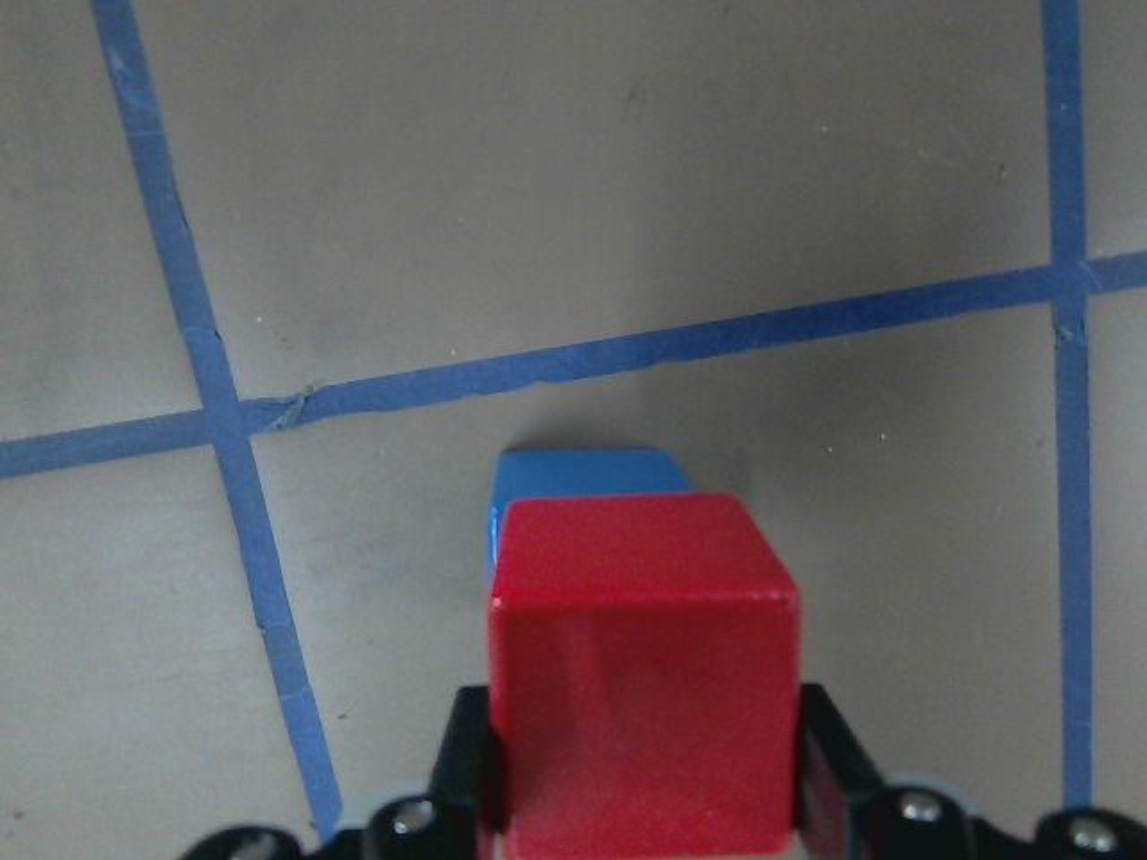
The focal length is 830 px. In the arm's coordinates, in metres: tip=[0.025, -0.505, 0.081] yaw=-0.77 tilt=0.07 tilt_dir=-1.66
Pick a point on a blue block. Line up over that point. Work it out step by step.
Blue block: at (599, 470)
Where the gripper would land: (638, 729)
Error right in the image ≈ -0.002 m
Error up in the image ≈ 0.038 m
Image right, in the arm's axes = (cos(yaw), sin(yaw)) = (cos(-0.77), sin(-0.77)) = (0.718, -0.696)
Image up, in the arm's axes = (-sin(yaw), cos(yaw)) = (0.696, 0.718)
Move = error right × image right + error up × image up = -0.002 × (0.718, -0.696) + 0.038 × (0.696, 0.718) = (0.025, 0.029) m
Goal = tip + move = (0.025, -0.505) + (0.025, 0.029) = (0.050, -0.476) m
Length of the move = √(0.025² + 0.029²) = 0.038 m
Lined up to begin with (within 0.02 m)? 0.038 ≥ 0.02, so no
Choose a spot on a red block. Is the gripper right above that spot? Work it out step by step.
Red block: at (647, 610)
Where the gripper would land: (638, 729)
Error right in the image ≈ 0.000 m
Error up in the image ≈ 0.033 m
Image right, in the arm's axes = (cos(yaw), sin(yaw)) = (cos(-0.77), sin(-0.77)) = (0.718, -0.696)
Image up, in the arm's axes = (-sin(yaw), cos(yaw)) = (0.696, 0.718)
Move = error right × image right + error up × image up = 0.000 × (0.718, -0.696) + 0.033 × (0.696, 0.718) = (0.023, 0.024) m
Goal = tip + move = (0.025, -0.505) + (0.023, 0.024) = (0.048, -0.481) m
Length of the move = √(0.023² + 0.024²) = 0.033 m
Lined up (within 0.02 m)? 0.033 ≥ 0.02, so no
